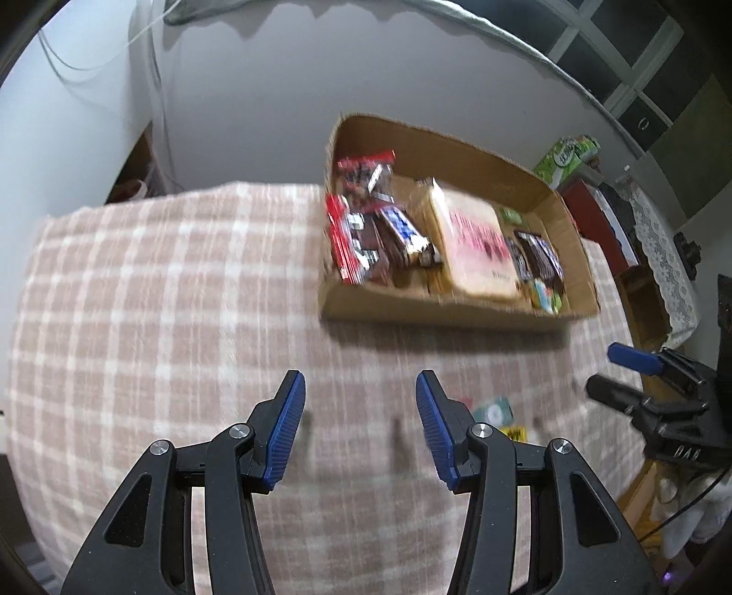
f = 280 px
In this image, the depth of the checked tabletop at <160, 298> is roughly 6.7 inches.
distance from the checked tabletop at <160, 298> to the cardboard box at <439, 311> is roughly 7.7 inches
The camera is separated from point <206, 289> by 7.2 inches.
